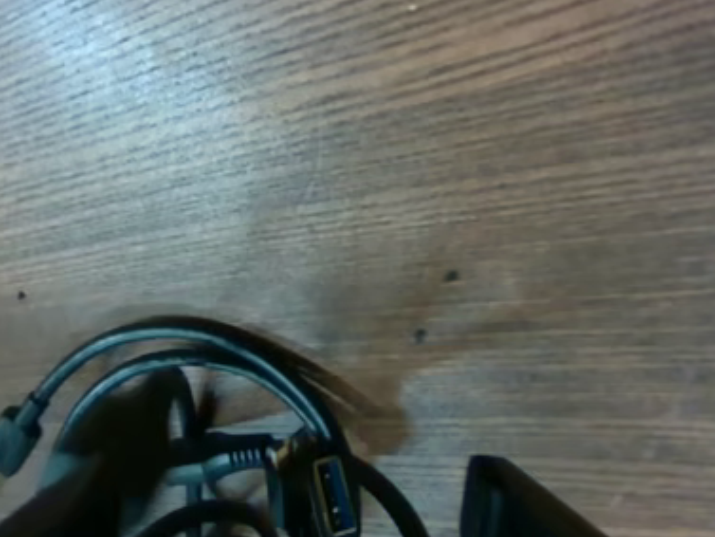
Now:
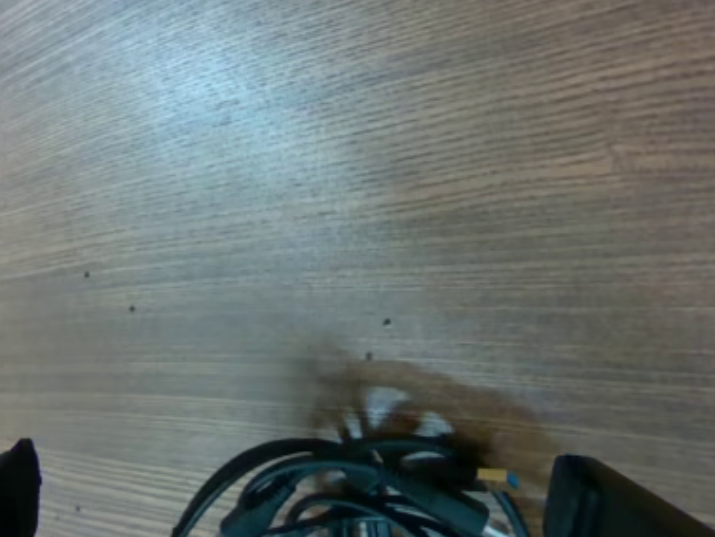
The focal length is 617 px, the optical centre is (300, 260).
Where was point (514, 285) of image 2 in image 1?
[702, 185]
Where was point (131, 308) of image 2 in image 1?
[20, 295]
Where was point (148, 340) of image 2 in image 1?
[53, 341]
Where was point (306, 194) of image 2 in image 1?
[299, 66]
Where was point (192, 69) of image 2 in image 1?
out of view
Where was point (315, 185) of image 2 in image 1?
[316, 46]
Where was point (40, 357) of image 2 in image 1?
out of view
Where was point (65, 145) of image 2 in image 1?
out of view
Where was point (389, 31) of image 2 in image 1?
out of view
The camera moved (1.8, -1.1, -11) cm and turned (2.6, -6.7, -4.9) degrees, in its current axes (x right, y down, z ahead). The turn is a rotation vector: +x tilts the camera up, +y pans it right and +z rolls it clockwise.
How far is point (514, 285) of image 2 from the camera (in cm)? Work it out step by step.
In image 1: (702, 185)
Lens distortion: small
Corrected for the turn = (702, 185) rotated by (-2.6, 6.7, 4.9) degrees = (816, 249)
Disparity in x = 816 - 514 = 302 px
Pixels from centre = 816 - 300 = 516 px
Depth = (focal length * move right - pixels from centre * move ahead) / disparity = (617 * 1.8 - 516 * (-11)) / 302 = (1110.6 - (-5676)) / 302 = 6786.6 / 302 = 22.5 cm
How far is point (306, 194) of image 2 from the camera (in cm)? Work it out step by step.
In image 1: (299, 66)
Lens distortion: small
Corrected for the turn = (299, 66) rotated by (-2.6, 6.7, 4.9) degrees = (386, 99)
Disparity in y = 99 - 194 = -95 px
Pixels from centre = 99 - 260 = -161 px
Depth = (focal length * move down - pixels from centre * move ahead) / disparity = (617 * (-1.1) - (-161) * (-11)) / (-95) = (-678.7 - 1771) / (-95) = -2449.7 / (-95) = 25.8 cm
